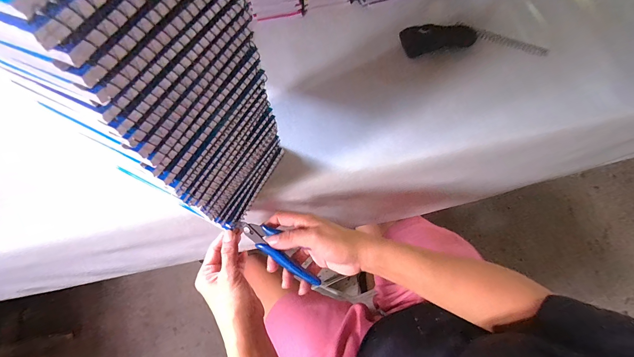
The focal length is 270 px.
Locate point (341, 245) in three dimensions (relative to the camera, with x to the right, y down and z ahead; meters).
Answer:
(0.026, 0.072, 0.298)

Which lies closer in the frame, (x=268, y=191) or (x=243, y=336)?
(x=243, y=336)

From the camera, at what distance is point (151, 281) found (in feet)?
3.50

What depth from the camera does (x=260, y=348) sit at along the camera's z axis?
30.8cm

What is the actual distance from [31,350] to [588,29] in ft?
5.55

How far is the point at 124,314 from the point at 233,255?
1006 millimetres

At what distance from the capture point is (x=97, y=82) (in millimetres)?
122

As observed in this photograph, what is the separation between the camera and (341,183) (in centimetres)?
38.7

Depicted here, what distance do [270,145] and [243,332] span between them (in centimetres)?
21.4

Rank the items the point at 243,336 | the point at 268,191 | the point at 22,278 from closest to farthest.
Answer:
the point at 243,336 → the point at 268,191 → the point at 22,278

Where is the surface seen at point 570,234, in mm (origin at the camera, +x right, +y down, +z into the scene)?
(1043, 231, 1128)

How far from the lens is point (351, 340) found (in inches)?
17.14

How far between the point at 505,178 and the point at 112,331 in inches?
51.25

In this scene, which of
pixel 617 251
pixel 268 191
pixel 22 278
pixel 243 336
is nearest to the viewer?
pixel 243 336

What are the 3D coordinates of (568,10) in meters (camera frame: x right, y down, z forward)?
(0.447, -0.297, 0.487)

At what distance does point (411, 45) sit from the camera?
45.7cm

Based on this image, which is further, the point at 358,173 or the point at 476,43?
the point at 476,43

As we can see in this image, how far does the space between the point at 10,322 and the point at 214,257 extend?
1149mm

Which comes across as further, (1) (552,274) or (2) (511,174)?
(1) (552,274)

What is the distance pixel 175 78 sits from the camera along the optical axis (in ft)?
0.54

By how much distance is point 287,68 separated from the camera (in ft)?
1.55

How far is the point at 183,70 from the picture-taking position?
167 mm

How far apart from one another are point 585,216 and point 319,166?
1.38 metres
